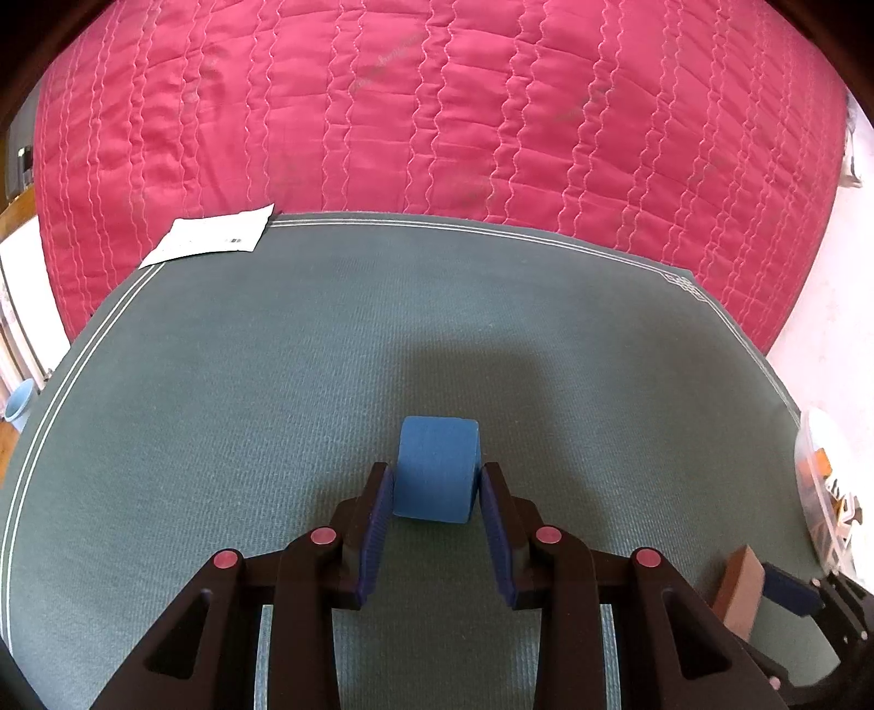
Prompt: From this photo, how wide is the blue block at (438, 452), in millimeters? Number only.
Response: 30

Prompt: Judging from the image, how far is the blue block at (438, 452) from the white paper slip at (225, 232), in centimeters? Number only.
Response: 33.5

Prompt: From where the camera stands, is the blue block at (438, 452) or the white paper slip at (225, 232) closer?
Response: blue block

